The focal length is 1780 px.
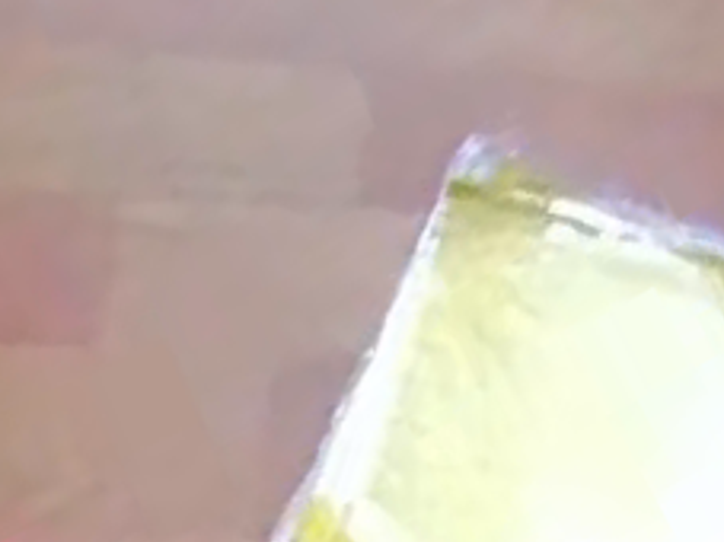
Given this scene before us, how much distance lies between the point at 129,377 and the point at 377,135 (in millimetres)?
188

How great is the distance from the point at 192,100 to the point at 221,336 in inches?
5.49

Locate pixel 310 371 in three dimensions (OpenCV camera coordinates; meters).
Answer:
(-0.021, 0.042, 0.746)

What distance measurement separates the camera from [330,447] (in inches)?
28.41

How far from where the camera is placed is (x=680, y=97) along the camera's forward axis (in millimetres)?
894

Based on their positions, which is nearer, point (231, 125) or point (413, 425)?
point (413, 425)

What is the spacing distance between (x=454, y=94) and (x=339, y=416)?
21.4cm

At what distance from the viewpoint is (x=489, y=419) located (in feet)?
2.407

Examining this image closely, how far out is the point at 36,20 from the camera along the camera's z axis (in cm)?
84.9

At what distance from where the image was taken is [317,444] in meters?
0.734

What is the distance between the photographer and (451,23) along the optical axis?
0.893 m

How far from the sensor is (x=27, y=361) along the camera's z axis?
76.1 centimetres

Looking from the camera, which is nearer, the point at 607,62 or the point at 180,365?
the point at 180,365

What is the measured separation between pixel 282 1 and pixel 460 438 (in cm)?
26.2

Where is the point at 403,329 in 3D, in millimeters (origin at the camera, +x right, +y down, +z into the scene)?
(17, 25, 750)

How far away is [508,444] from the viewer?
73.1 cm

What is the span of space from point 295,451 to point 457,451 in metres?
0.069

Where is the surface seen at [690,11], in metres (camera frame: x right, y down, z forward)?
(0.166, -0.131, 0.909)

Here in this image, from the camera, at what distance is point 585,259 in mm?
775

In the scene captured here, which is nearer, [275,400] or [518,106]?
[275,400]

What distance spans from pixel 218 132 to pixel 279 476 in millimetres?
181
